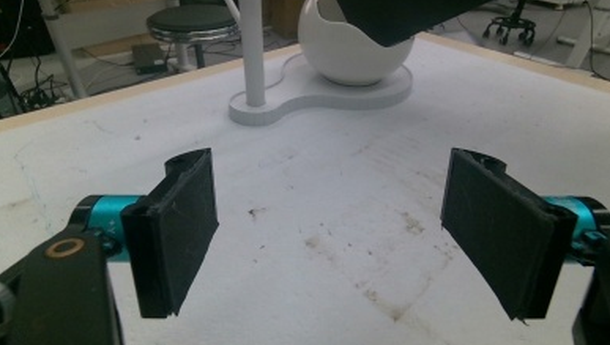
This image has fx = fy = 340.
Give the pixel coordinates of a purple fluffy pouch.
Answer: Not found
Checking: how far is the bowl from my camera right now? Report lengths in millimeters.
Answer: 351
